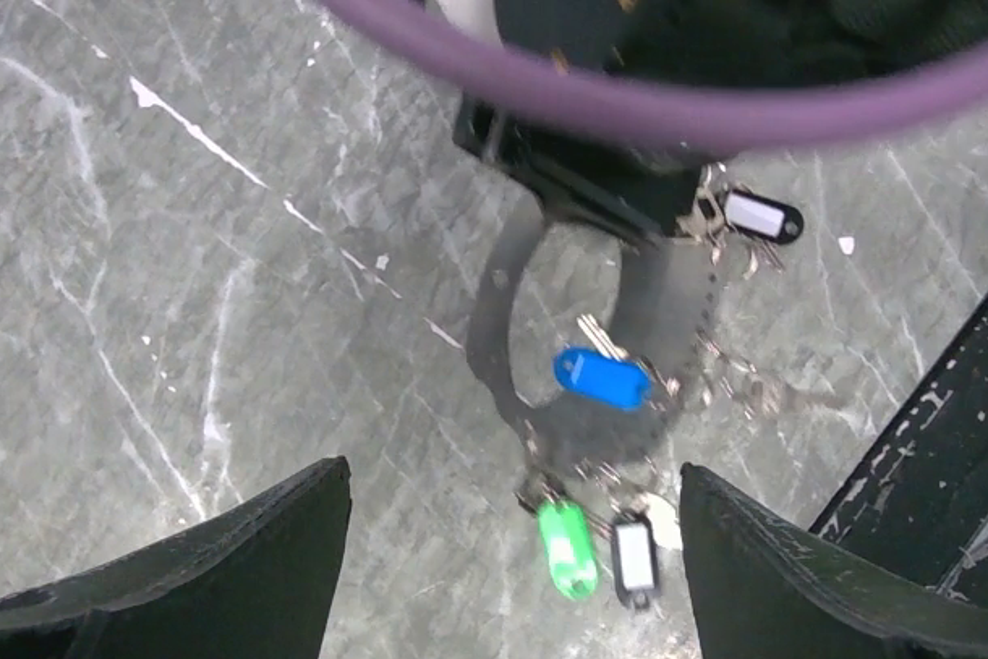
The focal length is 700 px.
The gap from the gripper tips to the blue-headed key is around 203 millimeters.
